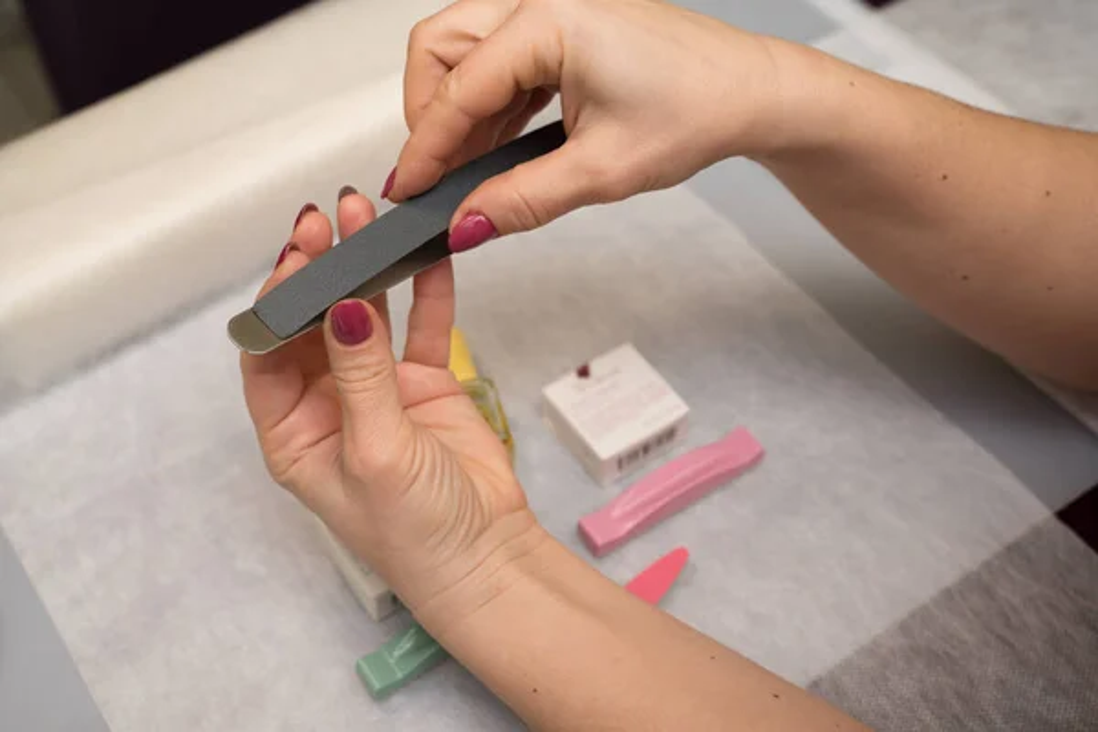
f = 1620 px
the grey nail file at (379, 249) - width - 2 cm
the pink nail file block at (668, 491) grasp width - 2 cm
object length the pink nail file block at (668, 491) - 8 cm
